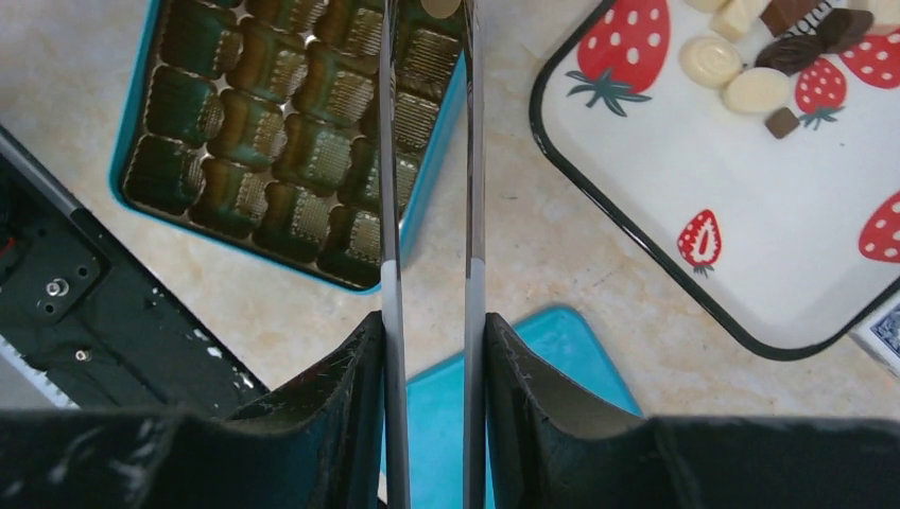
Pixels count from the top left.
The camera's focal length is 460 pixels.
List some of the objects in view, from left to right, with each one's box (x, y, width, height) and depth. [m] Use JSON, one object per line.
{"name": "blue compartment box", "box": [109, 0, 356, 293], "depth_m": 0.301}
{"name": "blue plastic lid", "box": [408, 306, 233, 203], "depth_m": 0.322}
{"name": "white strawberry tray", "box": [531, 0, 369, 359], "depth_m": 0.309}
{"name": "white chocolate", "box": [679, 36, 64, 53], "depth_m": 0.286}
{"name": "white chocolate", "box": [723, 68, 69, 45], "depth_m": 0.284}
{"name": "brown chocolate", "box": [756, 35, 68, 41], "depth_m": 0.280}
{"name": "brown chocolate", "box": [765, 107, 35, 32], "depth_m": 0.295}
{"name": "brown chocolate", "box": [816, 8, 59, 45], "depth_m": 0.275}

